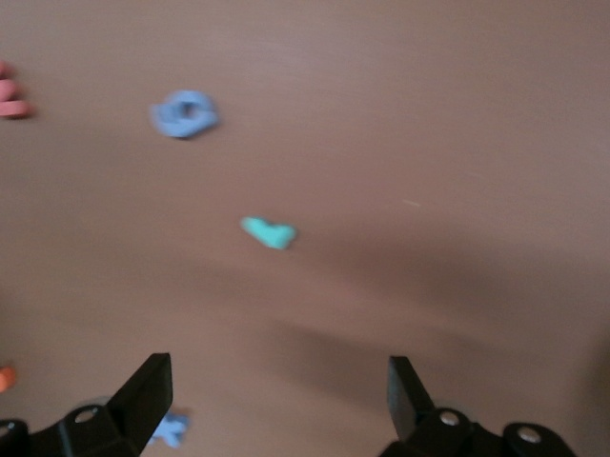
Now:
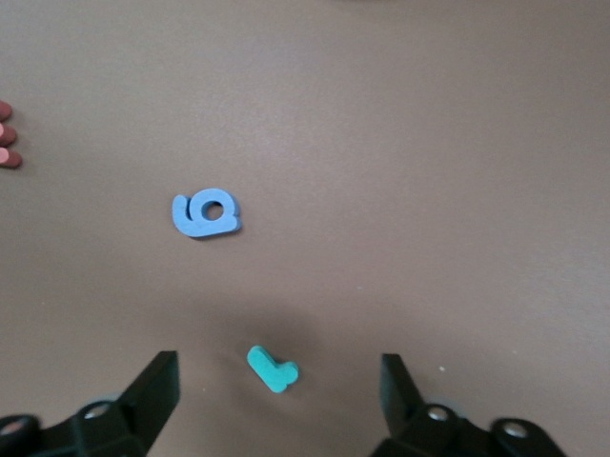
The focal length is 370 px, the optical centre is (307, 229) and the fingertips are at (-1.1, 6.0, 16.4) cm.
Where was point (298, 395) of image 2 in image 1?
[299, 250]
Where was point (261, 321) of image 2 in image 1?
[250, 194]
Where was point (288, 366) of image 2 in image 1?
[284, 226]
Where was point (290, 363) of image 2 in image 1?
[286, 225]
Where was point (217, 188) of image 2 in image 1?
[188, 92]
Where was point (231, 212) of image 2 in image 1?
[207, 109]
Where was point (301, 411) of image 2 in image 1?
[304, 263]
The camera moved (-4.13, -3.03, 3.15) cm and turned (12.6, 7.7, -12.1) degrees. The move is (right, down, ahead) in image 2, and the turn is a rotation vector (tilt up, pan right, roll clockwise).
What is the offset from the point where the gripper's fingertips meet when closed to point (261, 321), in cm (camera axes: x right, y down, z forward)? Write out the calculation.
Match in image 1: (250, 194)
Lens distortion: small
Without the rotation = (250, 194) rotated by (-12.6, -7.7, 12.1) degrees = (198, 258)
Shift in x = 198 - 261 = -63 px
Pixels from centre = 198 - 307 = -109 px
Depth = (focal length * move right - pixels from centre * move ahead) / shift = (370 * (-4.13) - (-109) * 3.15) / (-63) = (-1528.1 - (-343.35)) / (-63) = -1184.75 / (-63) = 18.8 cm
Right of the camera = (x - centre x) * depth / focal length = (261 - 307) * 18.8 / 370 = -2.3 cm
Down from the camera = (y - centre y) * depth / focal length = (321 - 229) * 18.8 / 370 = 4.7 cm
From the fingertips = (right, down, depth) - fingertips = (-2.3, 4.7, 18.8) - (-1.1, 6.0, 16.4) = (-1.2, -1.3, 2.4) cm
Would closing now pinch that exact spot? no
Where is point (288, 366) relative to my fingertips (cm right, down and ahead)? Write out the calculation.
Match in image 1: (284, 226)
Lens distortion: small
Without the rotation = (284, 226) rotated by (-12.6, -7.7, 12.1) degrees = (225, 298)
Shift in y = 298 - 366 = -68 px
Pixels from centre = 298 - 229 = 69 px
Depth = (focal length * move down - pixels from centre * move ahead) / shift = (370 * (-3.03) - 69 * 3.15) / (-68) = (-1121.1 - 217.35) / (-68) = -1338.45 / (-68) = 19.7 cm
Right of the camera = (x - centre x) * depth / focal length = (288 - 307) * 19.7 / 370 = -1.0 cm
Down from the camera = (y - centre y) * depth / focal length = (366 - 229) * 19.7 / 370 = 7.3 cm
From the fingertips = (right, down, depth) - fingertips = (-1.0, 7.3, 19.7) - (-1.1, 6.0, 16.4) = (0.1, 1.3, 3.3) cm
Would closing now pinch that exact spot? no
